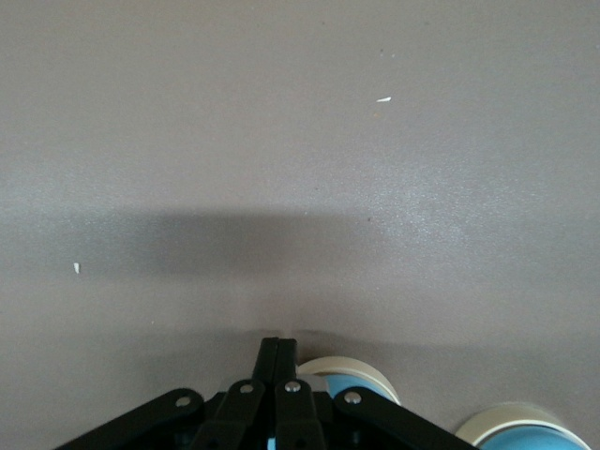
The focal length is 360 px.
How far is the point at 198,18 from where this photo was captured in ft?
0.564

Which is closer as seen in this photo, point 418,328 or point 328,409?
point 328,409

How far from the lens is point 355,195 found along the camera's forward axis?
168 mm

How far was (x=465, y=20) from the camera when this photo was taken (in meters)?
0.164

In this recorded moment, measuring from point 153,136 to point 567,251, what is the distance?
0.653 feet

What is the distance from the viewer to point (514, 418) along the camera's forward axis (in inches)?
6.10

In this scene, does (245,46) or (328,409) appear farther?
(245,46)

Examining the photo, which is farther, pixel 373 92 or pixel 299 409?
pixel 373 92

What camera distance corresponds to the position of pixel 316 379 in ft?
0.476

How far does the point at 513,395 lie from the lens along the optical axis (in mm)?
163

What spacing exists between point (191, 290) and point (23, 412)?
0.103 meters

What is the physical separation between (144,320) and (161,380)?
0.030 m

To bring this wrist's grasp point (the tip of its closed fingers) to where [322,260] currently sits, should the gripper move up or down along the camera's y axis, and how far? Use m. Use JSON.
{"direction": "up", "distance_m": 0.044}

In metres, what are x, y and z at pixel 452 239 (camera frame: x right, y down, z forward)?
(0.068, 0.006, 0.165)

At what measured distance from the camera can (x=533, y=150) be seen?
163 mm

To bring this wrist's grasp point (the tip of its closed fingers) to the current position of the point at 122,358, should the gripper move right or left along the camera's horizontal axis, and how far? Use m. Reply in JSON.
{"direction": "left", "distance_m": 0.076}

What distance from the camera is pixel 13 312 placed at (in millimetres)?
176

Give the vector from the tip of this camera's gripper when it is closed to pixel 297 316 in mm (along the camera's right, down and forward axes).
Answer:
(9, -18, 5)

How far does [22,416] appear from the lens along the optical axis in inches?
6.91

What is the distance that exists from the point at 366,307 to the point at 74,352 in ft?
0.467

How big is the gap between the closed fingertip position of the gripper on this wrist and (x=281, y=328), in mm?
13

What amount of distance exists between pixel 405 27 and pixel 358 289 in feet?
0.402

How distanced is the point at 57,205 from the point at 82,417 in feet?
0.340

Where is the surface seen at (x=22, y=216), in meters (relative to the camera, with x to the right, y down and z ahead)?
(-0.138, -0.005, 0.177)

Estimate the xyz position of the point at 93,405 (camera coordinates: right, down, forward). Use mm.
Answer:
(-101, 87, 174)
